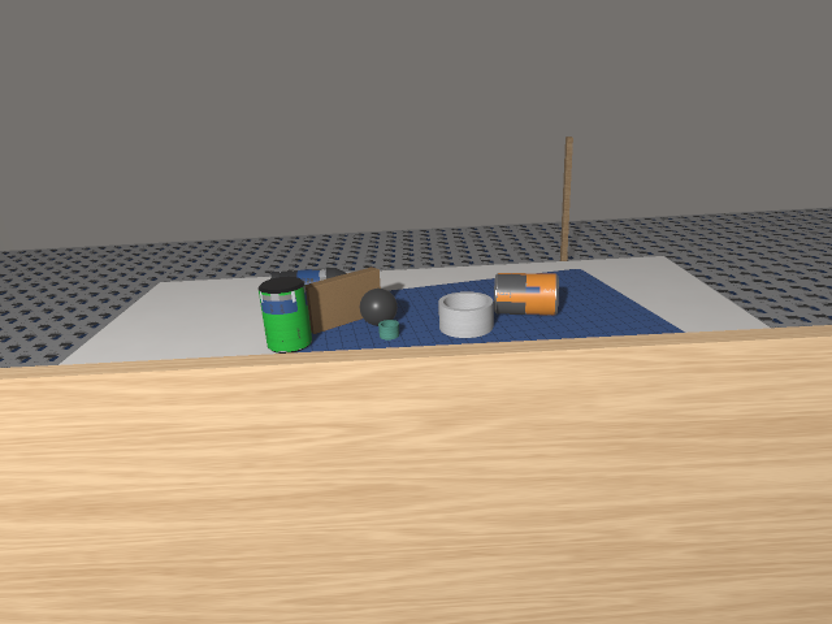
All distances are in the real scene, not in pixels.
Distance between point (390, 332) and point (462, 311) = 12.4 centimeters
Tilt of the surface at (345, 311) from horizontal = 90 deg
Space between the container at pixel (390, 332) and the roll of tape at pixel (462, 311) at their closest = 7.1 centimeters
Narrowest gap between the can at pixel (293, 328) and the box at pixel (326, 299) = 1.5 centimeters
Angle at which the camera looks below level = 22 deg
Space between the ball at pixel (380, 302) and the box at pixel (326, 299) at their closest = 1.1 centimeters
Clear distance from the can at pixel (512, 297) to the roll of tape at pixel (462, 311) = 1.3 centimeters
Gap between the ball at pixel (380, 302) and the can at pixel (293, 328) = 9.3 centimeters
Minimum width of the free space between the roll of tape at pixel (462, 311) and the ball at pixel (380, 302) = 7.5 centimeters
